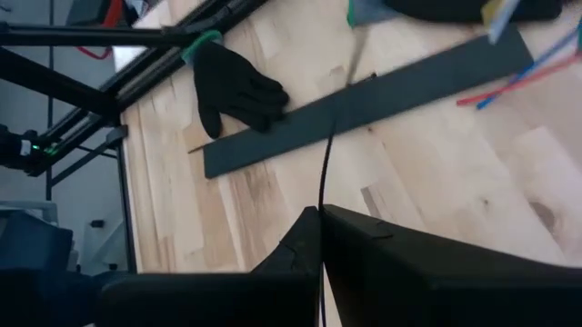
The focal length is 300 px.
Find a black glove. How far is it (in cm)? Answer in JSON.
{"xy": [239, 94], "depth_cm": 41.2}
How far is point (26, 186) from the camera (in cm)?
238.1
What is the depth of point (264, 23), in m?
0.448
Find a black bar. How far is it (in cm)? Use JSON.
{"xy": [27, 74], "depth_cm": 44.2}
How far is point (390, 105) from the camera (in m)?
0.329
